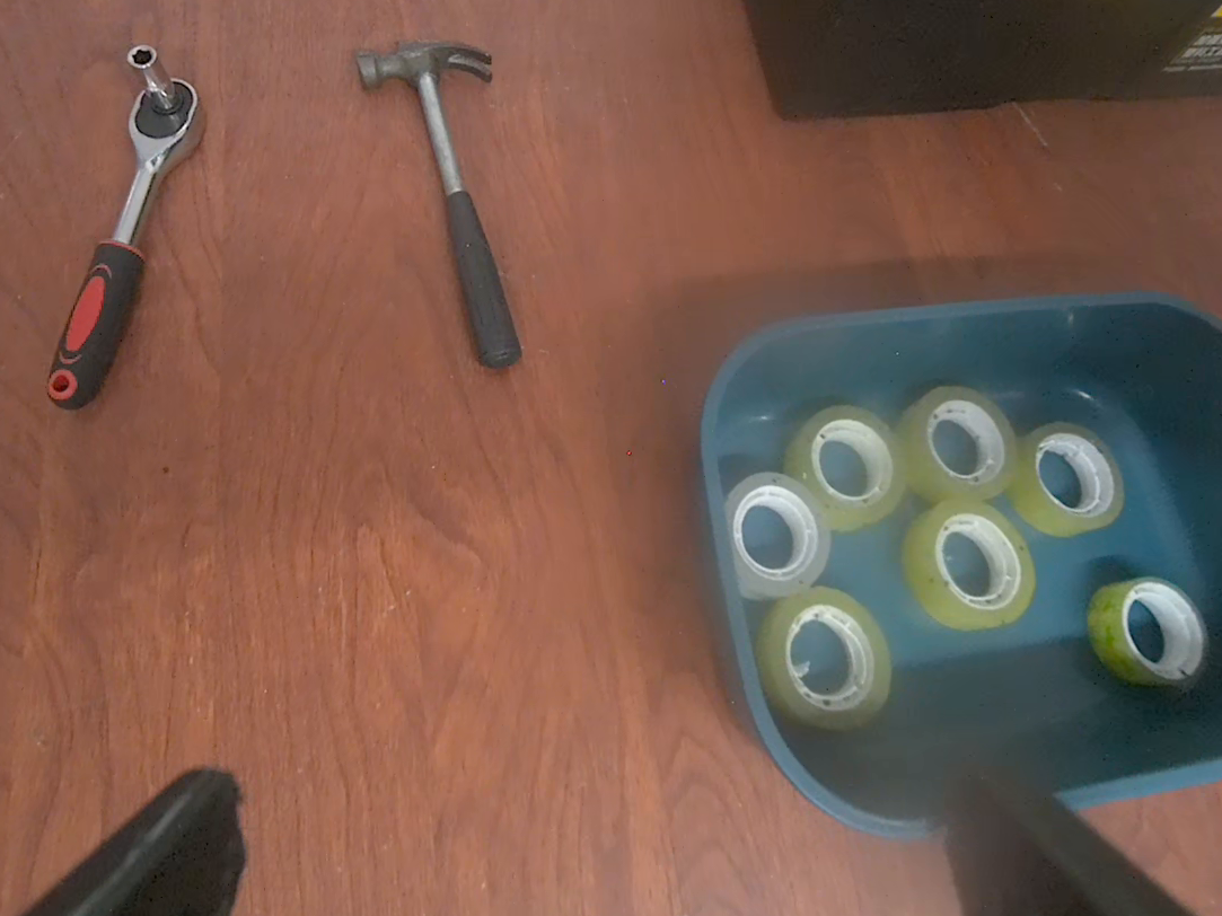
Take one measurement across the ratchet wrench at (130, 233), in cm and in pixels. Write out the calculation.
Real size ≈ 14.3 cm
Edges: (89, 402), (168, 77)
Size in pixels = sqrt((168 - 89)^2 + (402 - 77)^2) = 334 px
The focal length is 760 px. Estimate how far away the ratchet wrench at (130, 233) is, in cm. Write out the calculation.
Distance from the camera = focal length * real size / size in pixels = 760 * 14.3 / 334 = 32.5 cm
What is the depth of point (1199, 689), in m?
0.312
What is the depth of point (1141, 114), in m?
0.447
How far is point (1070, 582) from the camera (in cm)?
33.6
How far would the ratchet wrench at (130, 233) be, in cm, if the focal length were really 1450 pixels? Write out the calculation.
Distance from the camera = focal length * real size / size in pixels = 1450 * 14.3 / 334 = 62.1 cm
